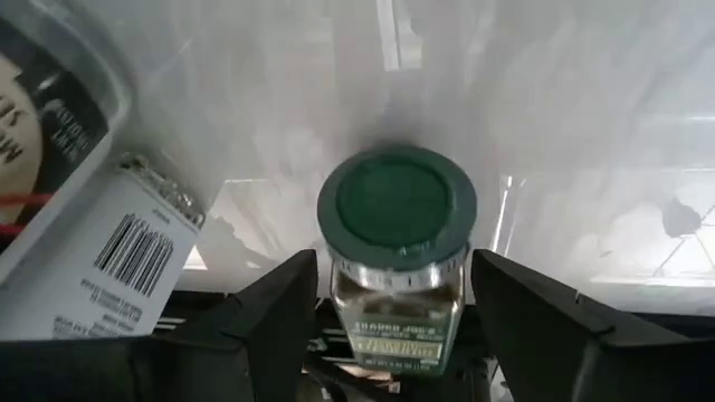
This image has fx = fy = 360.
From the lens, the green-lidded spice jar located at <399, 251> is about 0.09 m away.
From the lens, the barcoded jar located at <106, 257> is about 0.12 m away.
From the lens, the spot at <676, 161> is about 0.11 m away.
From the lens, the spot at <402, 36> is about 0.09 m away.
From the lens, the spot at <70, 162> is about 0.10 m away.
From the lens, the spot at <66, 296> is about 0.11 m away.
